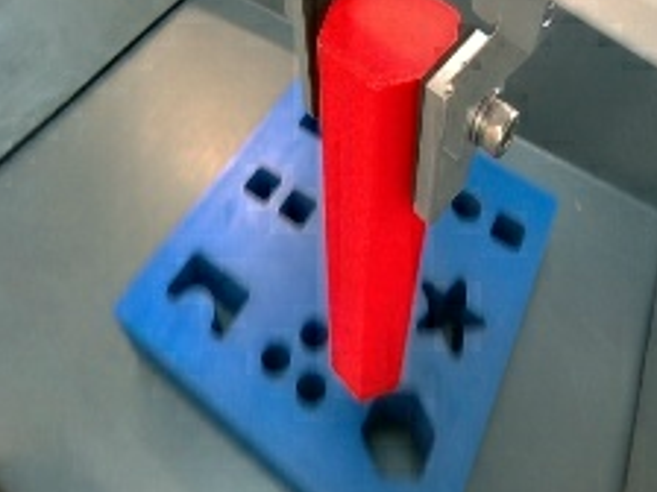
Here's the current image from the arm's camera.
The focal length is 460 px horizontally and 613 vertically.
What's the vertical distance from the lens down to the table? 31.2 cm
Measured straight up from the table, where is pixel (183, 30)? 0.0 cm
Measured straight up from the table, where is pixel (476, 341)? 4.8 cm
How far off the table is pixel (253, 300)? 4.9 cm
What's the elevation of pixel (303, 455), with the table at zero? 4.9 cm
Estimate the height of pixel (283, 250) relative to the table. 4.9 cm
